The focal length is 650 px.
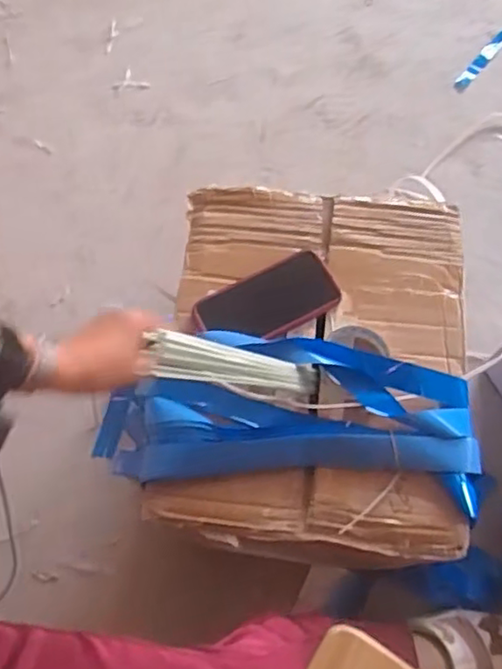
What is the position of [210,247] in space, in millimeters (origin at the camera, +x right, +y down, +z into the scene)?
(-51, -112, 817)

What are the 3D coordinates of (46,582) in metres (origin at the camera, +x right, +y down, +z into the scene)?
(-0.298, 0.361, 0.978)

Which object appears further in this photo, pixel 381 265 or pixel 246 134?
pixel 246 134

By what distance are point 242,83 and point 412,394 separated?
0.91 meters

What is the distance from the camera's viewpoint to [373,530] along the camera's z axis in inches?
27.02

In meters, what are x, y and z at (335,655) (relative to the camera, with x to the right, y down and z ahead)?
(0.059, 0.221, 0.459)

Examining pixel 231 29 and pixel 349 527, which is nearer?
pixel 349 527

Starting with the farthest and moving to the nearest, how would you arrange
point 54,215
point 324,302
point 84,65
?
1. point 84,65
2. point 54,215
3. point 324,302

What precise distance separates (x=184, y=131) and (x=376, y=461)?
842mm

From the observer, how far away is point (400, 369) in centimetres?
71.8

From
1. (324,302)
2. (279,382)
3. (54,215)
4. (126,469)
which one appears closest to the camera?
(279,382)

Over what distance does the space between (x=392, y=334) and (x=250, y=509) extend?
26.5cm

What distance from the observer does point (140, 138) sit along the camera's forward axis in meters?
1.28

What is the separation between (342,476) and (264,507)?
0.297 ft

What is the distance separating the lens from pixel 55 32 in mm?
1405

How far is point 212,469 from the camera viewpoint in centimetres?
70.1

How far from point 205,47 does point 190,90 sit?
13.3cm

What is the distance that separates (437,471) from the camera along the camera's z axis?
69.8cm

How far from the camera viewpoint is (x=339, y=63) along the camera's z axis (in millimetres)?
1374

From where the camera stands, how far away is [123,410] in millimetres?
1064

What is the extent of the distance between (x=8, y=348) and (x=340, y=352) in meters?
0.36

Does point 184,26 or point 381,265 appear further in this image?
point 184,26

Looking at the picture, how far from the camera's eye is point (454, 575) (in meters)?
0.95
